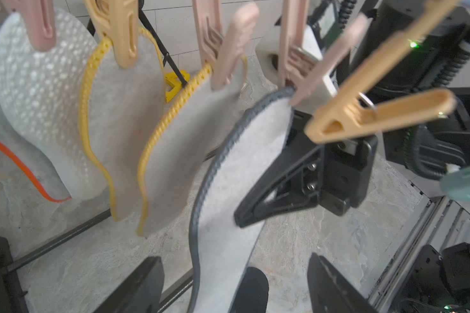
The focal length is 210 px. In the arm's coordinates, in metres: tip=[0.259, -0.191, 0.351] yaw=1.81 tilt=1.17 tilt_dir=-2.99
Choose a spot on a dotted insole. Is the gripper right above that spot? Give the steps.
Dotted insole: pixel (38, 97)
Spot straight below the gripper: (193, 311)
Offset right in the image: about -0.123 m
Offset up in the image: about 0.081 m
Image right, in the arm's axes = (cos(yaw), sin(yaw)) = (cos(1.81), sin(1.81)) = (-0.237, 0.972)
Image up, in the arm's axes = (-sin(yaw), cos(yaw)) = (-0.972, -0.237)
Move = offset right * image right + offset up * image up = -0.123 * (-0.237, 0.972) + 0.081 * (-0.972, -0.237) = (-0.050, -0.139) m
New position = tip + move = (0.259, -0.191) + (-0.050, -0.139) = (0.209, -0.330) m
Length of the move = sqrt((-0.050)^2 + (-0.139)^2) = 0.148 m
Lined up (within 0.02 m)? 0.148 >= 0.02, so no
